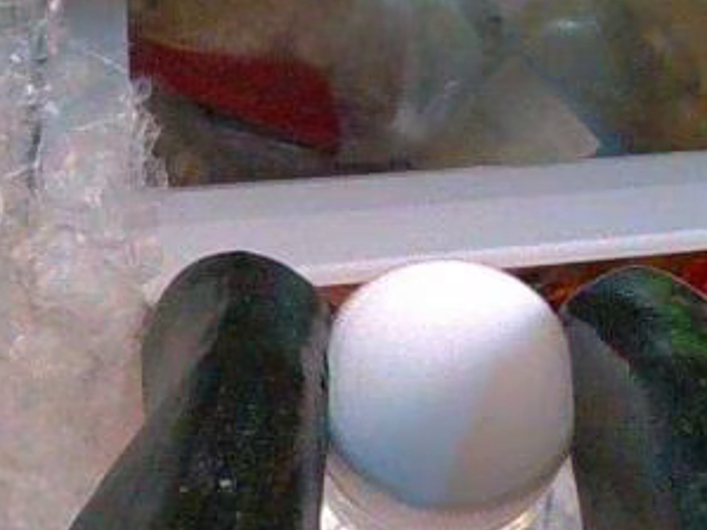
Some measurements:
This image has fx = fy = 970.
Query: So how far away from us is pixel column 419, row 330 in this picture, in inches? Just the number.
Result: 3.7
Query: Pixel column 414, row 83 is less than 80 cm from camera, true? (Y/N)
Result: Y
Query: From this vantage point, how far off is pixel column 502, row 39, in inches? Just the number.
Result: 17.1
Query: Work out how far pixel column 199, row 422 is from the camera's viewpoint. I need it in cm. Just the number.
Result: 7.0
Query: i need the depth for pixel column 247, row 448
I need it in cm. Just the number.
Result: 6.7
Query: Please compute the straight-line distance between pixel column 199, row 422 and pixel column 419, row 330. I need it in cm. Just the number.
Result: 3.1
